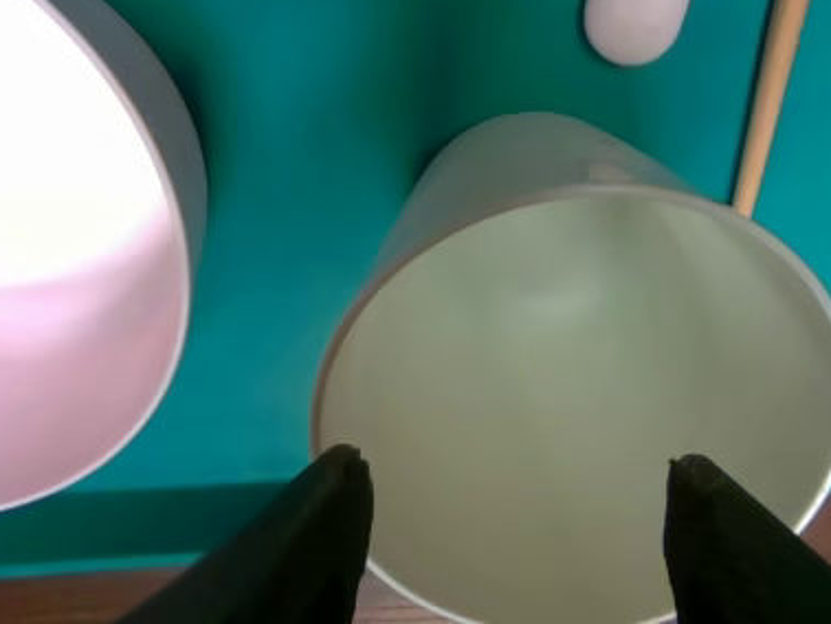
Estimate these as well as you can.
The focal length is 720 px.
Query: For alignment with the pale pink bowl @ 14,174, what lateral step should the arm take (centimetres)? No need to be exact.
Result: left: 11
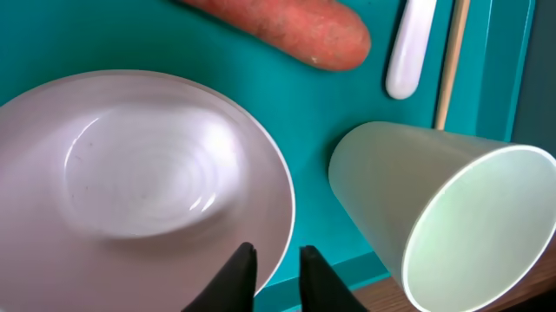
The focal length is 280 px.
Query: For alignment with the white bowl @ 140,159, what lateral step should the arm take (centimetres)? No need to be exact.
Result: left: 7
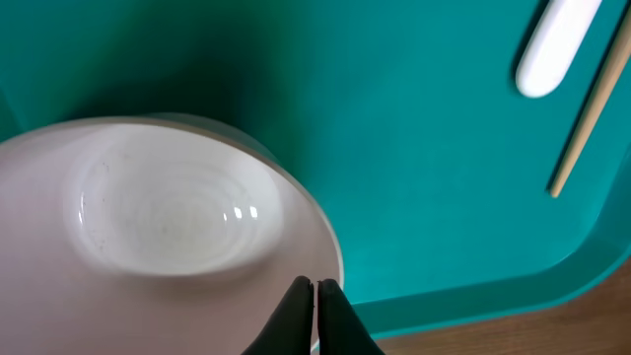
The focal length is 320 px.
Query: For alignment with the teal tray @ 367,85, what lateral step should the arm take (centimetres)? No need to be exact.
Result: right: 2
